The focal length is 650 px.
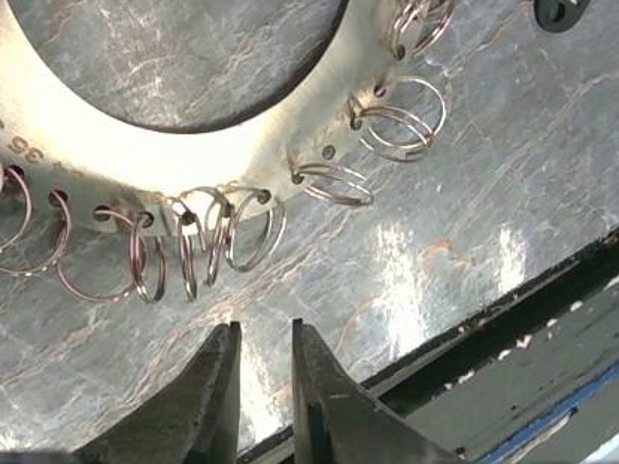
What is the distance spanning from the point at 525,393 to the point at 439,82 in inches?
6.53

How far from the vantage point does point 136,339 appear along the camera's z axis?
177mm

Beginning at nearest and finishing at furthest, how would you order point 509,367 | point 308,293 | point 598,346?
point 308,293
point 509,367
point 598,346

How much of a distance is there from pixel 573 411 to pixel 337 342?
164 millimetres

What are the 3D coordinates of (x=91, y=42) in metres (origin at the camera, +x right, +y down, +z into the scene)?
(-0.049, -0.042, 0.142)

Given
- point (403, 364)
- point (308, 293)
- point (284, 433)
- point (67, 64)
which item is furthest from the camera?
point (403, 364)

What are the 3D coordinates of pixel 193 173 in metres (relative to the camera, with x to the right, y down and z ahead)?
(-0.030, -0.015, 0.162)

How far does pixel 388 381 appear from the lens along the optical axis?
0.818ft

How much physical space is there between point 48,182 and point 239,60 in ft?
0.183

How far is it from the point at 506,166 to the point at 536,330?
0.291 ft

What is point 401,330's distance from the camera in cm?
23.7

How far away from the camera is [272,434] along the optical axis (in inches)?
8.77

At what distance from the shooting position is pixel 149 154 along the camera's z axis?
15.4cm

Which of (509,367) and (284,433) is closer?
(284,433)

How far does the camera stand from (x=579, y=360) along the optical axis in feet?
1.031

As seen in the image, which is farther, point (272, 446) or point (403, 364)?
point (403, 364)

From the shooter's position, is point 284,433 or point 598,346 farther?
point 598,346

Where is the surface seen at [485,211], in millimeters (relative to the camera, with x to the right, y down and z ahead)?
(63, -7, 235)

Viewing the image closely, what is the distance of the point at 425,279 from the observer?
233 mm

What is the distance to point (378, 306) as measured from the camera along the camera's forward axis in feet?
0.738

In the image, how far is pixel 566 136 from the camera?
0.244 m

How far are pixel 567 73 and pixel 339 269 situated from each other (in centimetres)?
10.7
